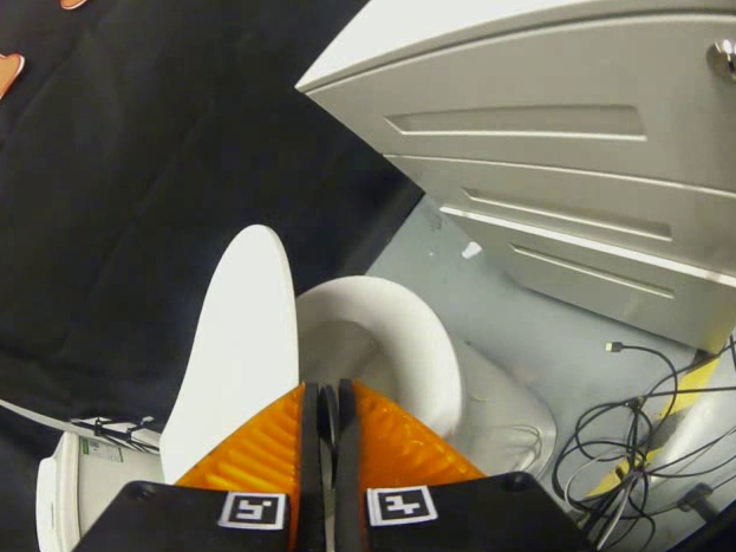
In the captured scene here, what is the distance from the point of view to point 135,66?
0.66 metres

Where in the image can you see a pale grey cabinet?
(588, 144)

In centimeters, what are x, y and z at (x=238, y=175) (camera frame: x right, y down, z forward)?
(-34.2, -30.0, 94.7)

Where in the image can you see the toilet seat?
[403, 349]

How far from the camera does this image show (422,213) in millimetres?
1140

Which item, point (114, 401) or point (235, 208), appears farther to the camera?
point (114, 401)

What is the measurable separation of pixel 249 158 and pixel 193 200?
0.646 feet

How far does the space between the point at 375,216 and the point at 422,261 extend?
0.29m

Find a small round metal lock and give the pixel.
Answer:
(729, 59)

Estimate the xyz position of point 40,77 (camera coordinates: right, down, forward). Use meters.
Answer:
(-0.764, -0.513, 0.540)

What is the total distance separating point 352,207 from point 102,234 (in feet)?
2.43

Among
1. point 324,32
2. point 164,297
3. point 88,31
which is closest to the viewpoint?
point 88,31

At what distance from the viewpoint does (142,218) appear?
86.9cm

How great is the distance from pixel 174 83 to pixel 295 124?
0.35m

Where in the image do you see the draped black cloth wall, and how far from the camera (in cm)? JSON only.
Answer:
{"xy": [129, 182], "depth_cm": 80.4}

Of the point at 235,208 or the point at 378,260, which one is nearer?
the point at 235,208

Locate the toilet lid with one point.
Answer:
[240,349]

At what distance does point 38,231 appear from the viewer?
725mm

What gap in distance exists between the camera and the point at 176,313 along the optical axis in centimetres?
106.5

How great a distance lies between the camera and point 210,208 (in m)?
0.96

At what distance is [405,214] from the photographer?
1.29m

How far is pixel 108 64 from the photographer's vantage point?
622mm
